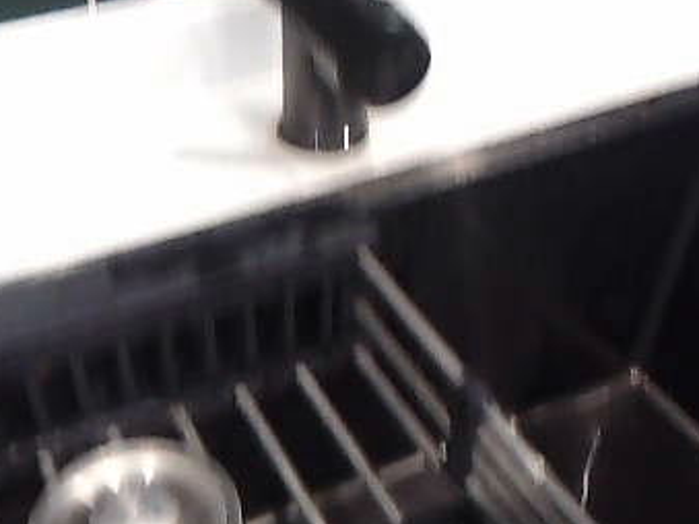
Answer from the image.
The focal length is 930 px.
Which object has the greater depth, the point at (x=170, y=382) or the point at (x=485, y=302)?
the point at (x=485, y=302)
Estimate the camera's range to the point at (x=316, y=29). No need to be exact.
384 millimeters
Determine whether the point at (x=537, y=139) or the point at (x=85, y=430) is closer to the camera.
the point at (x=85, y=430)
